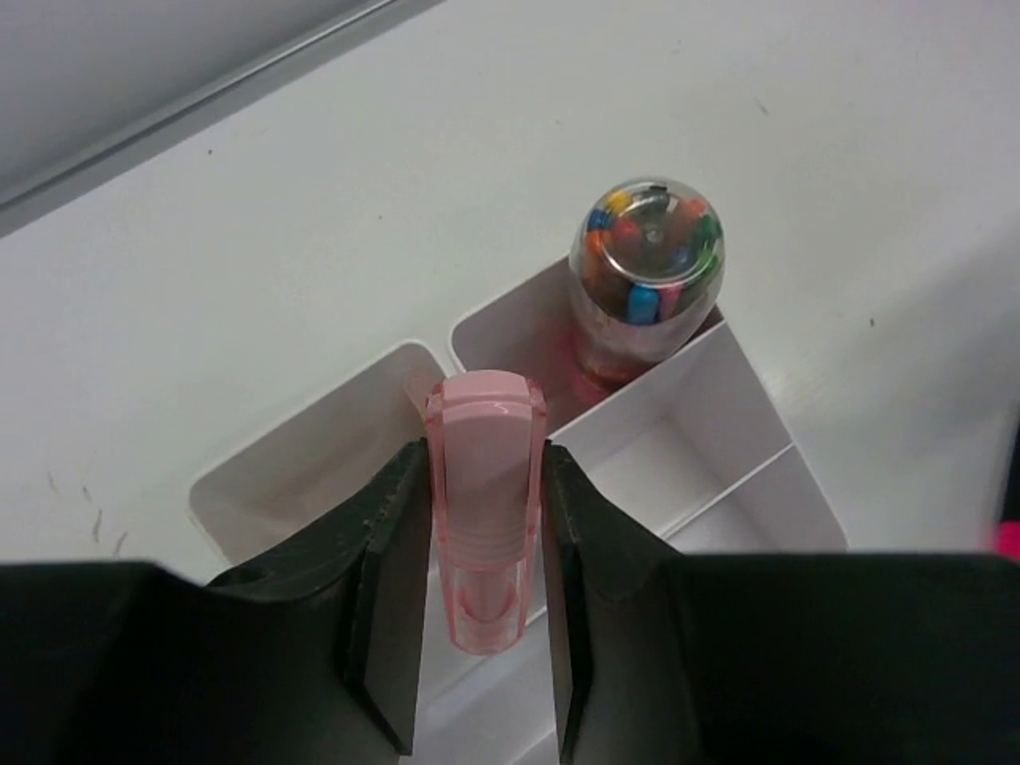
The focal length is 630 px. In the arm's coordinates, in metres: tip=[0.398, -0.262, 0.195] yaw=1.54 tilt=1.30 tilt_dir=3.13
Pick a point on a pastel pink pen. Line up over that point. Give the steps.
Pastel pink pen: at (483, 507)
Going straight down, the gripper lands at: (487, 460)
Gap right in the image ≈ -0.001 m
Gap up in the image ≈ -0.012 m
Image right, in the arm's axes = (cos(yaw), sin(yaw)) = (cos(1.54), sin(1.54)) = (0.031, 1.000)
Image up, in the arm's axes = (-sin(yaw), cos(yaw)) = (-1.000, 0.031)
Move = gap right * image right + gap up * image up = -0.001 * (0.031, 1.000) + (-0.012) * (-1.000, 0.031) = (0.012, -0.001) m
New position = tip + move = (0.398, -0.262) + (0.012, -0.001) = (0.410, -0.263) m
Length of the move = sqrt(0.012^2 + (-0.001)^2) = 0.012 m
Lined up already (within 0.02 m)? 0.012 < 0.02, so yes
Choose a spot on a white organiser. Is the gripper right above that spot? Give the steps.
White organiser: at (749, 407)
Going straight down, the gripper lands at: (487, 460)
Gap right in the image ≈ 0.097 m
Gap up in the image ≈ 0.050 m
Image right, in the arm's axes = (cos(yaw), sin(yaw)) = (cos(1.54), sin(1.54)) = (0.031, 1.000)
Image up, in the arm's axes = (-sin(yaw), cos(yaw)) = (-1.000, 0.031)
Move = gap right * image right + gap up * image up = 0.097 * (0.031, 1.000) + 0.050 * (-1.000, 0.031) = (-0.047, 0.099) m
New position = tip + move = (0.398, -0.262) + (-0.047, 0.099) = (0.351, -0.163) m
Length of the move = sqrt((-0.047)^2 + 0.099^2) = 0.110 m
Lined up (within 0.02 m)? 0.110 >= 0.02, so no
